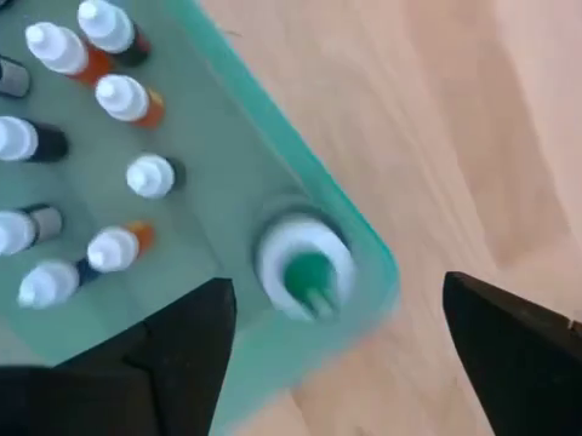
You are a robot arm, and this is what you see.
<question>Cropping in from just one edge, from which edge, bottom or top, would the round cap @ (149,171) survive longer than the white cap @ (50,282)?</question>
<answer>bottom</answer>
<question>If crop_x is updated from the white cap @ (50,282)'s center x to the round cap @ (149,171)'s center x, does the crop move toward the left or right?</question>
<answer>right</answer>
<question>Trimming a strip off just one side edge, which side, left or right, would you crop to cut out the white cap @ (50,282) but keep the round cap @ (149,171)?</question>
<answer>left</answer>
